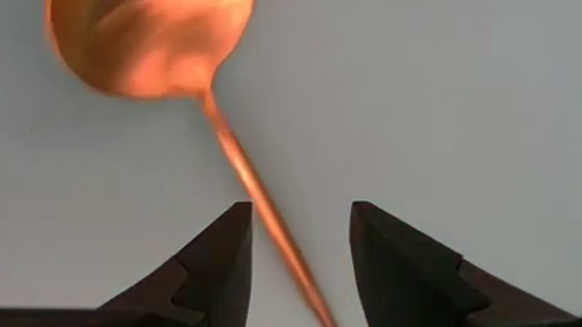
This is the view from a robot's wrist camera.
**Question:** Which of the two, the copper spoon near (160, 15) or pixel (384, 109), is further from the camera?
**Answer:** Pixel (384, 109)

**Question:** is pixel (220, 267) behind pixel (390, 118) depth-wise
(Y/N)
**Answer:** N

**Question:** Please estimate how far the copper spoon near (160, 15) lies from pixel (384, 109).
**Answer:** 8.8 centimetres

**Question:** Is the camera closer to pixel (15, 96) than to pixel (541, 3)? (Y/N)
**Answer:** Y

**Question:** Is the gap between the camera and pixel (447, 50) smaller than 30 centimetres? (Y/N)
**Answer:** Y

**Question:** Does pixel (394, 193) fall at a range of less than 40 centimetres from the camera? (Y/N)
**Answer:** Y

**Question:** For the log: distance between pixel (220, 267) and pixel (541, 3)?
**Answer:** 16.8 centimetres

